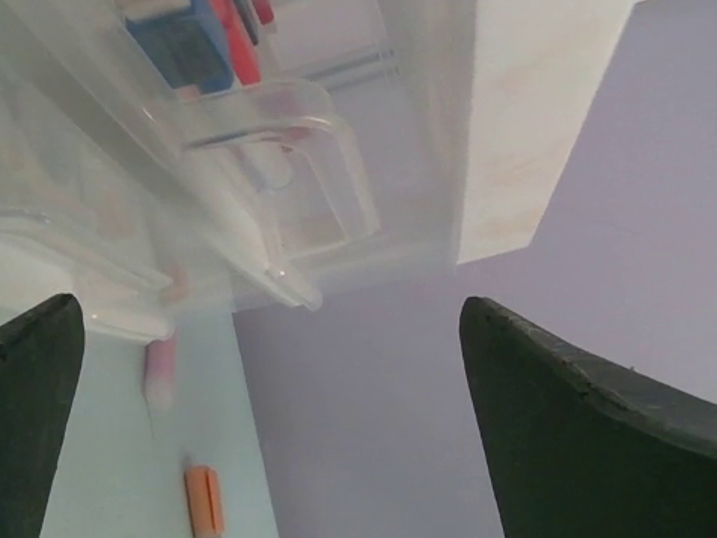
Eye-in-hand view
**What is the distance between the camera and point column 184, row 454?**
Looks like 445 mm.

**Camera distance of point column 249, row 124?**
The depth is 132 mm.

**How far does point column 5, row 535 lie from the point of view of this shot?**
It's about 102 mm away.

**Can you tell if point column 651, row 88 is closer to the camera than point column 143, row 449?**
no

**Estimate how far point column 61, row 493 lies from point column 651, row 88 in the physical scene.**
Around 677 mm.

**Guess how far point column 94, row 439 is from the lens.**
Roughly 327 mm from the viewpoint.

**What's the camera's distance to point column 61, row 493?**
It's 288 mm away.

